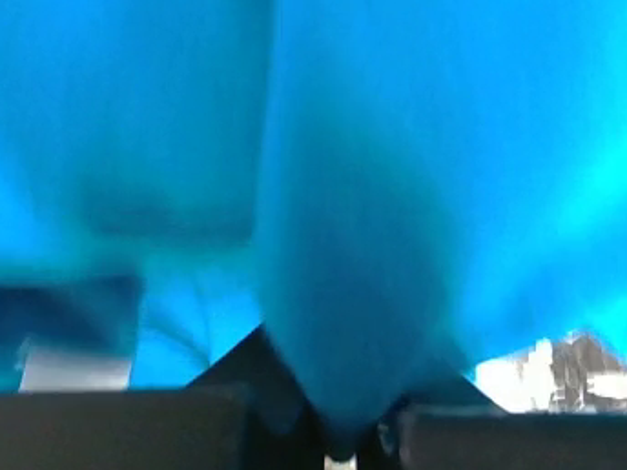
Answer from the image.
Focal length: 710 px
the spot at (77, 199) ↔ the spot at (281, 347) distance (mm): 62
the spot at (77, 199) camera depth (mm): 139
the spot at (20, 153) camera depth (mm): 136
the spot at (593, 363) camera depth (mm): 185
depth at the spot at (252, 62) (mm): 128
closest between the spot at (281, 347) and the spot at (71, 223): spot at (281, 347)
